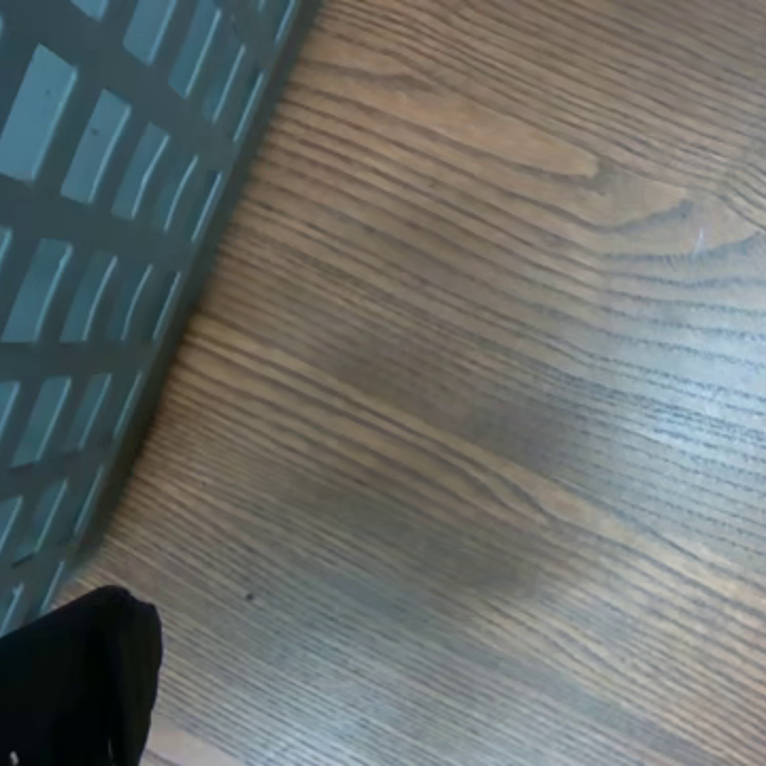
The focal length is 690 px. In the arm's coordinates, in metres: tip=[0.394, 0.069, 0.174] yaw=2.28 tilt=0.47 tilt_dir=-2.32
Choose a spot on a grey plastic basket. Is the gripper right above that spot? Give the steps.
Grey plastic basket: at (28, 130)
Going straight down, the gripper lands at: (500, 473)
Error right in the picture ≈ -0.091 m
Error up in the picture ≈ 0.085 m
Picture right, in the arm's axes = (cos(yaw), sin(yaw)) = (cos(2.28), sin(2.28)) = (-0.651, 0.759)
Picture up, in the arm's axes = (-sin(yaw), cos(yaw)) = (-0.759, -0.651)
Move = error right · picture right + error up · picture up = -0.091 · (-0.651, 0.759) + 0.085 · (-0.759, -0.651) = (-0.005, -0.124) m
Goal = tip + move = (0.394, 0.069) + (-0.005, -0.124) = (0.389, -0.055) m
Distance to move = √((-0.005)² + (-0.124)²) = 0.124 m
Lined up (within 0.02 m)? 0.124 ≥ 0.02, so no
